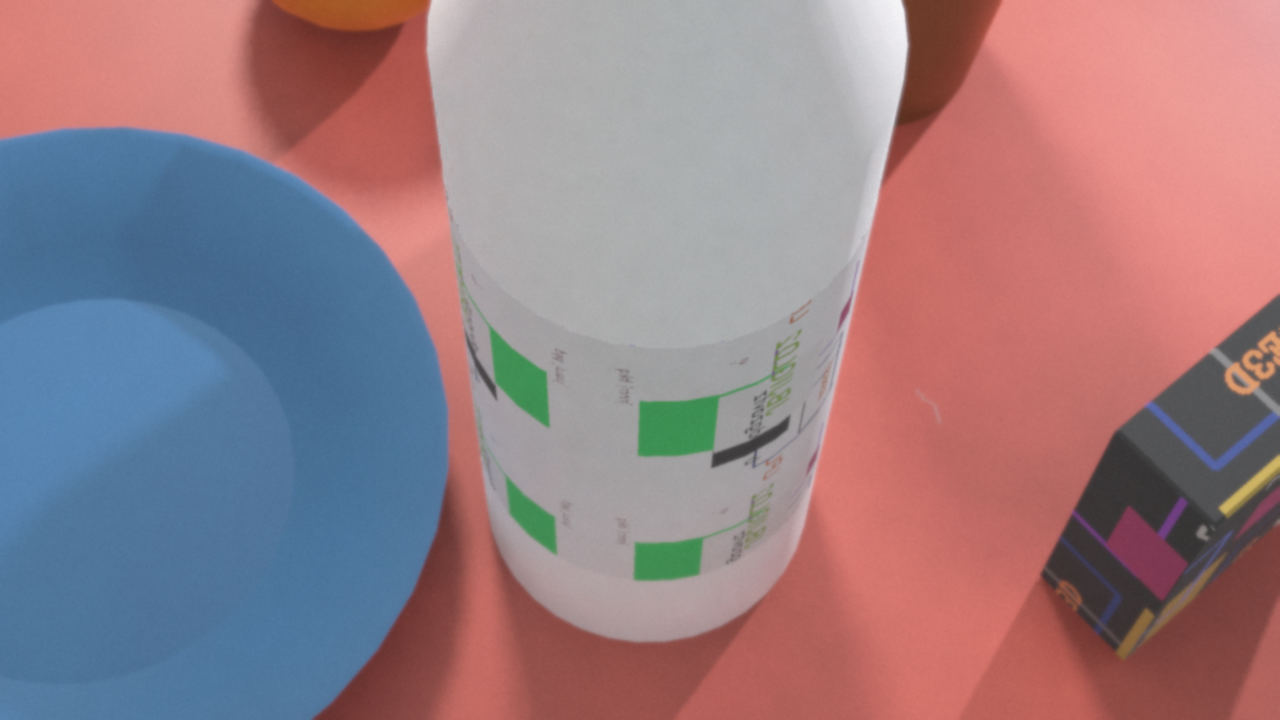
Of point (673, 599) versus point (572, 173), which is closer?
point (572, 173)

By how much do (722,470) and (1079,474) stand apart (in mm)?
137

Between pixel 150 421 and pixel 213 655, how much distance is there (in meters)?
0.063

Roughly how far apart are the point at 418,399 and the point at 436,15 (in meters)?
0.170

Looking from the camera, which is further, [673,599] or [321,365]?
[321,365]

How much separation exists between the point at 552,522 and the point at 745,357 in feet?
0.295

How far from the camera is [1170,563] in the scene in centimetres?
43.3

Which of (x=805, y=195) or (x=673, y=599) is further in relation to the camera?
(x=673, y=599)

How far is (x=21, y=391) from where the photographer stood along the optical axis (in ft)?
1.655

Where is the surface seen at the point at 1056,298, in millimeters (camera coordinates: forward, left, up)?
(524, -104, 15)

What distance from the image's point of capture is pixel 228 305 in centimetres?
51.2

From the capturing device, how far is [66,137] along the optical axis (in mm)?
514

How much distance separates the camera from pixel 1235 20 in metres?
0.562

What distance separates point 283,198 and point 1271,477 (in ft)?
0.784

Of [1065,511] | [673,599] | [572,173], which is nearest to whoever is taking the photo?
[572,173]

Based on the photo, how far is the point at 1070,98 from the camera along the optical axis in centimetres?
55.1

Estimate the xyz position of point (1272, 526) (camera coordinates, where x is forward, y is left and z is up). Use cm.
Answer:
(49.3, -14.8, -3.9)

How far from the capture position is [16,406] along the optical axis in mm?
503

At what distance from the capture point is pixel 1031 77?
553mm

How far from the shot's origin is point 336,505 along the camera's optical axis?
0.487m

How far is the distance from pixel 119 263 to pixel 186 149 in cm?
3.3

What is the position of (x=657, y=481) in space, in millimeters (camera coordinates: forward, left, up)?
(399, -3, -23)

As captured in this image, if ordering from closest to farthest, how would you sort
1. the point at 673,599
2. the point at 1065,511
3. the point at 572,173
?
the point at 572,173
the point at 673,599
the point at 1065,511
